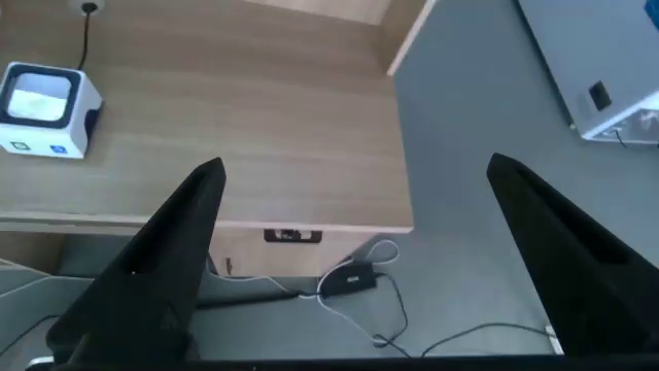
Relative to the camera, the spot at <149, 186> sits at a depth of 0.50 m.
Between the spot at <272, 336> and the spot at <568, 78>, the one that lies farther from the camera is the spot at <568, 78>.
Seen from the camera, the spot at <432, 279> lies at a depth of 1.28 m.
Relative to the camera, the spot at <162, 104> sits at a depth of 0.55 m.
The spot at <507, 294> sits 1.33 m from the camera.
